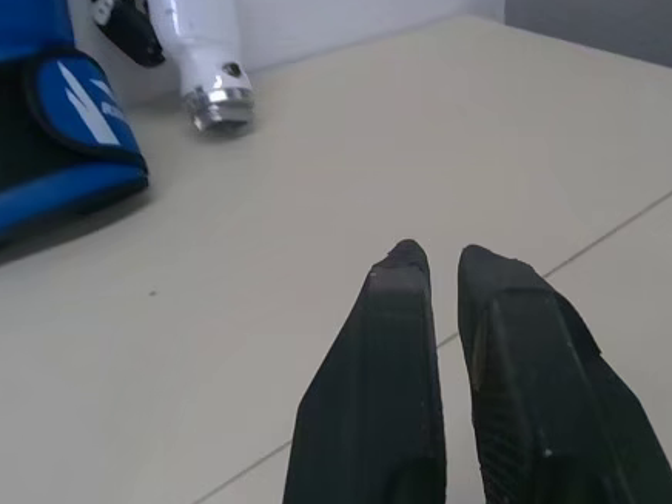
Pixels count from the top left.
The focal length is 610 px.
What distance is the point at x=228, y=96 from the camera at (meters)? about 0.478m
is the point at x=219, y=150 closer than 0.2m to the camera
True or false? false
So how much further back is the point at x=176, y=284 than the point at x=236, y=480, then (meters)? about 0.107m
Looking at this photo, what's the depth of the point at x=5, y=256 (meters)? about 0.385m
